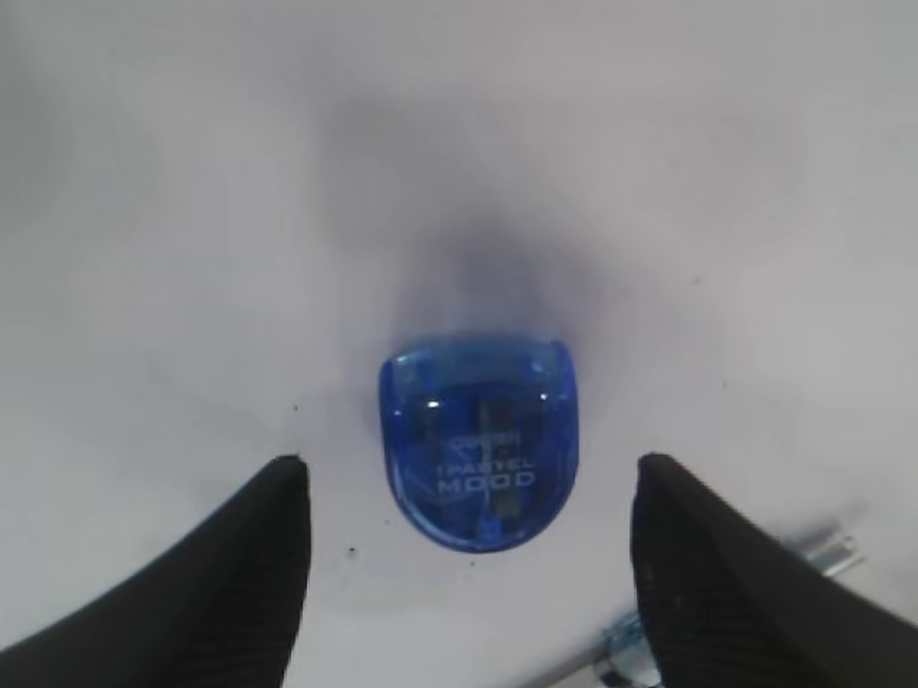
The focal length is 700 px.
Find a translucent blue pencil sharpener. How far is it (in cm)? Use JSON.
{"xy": [476, 407], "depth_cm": 12.3}
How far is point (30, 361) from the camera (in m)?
0.13
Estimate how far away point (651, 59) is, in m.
0.12
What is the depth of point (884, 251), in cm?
13.6
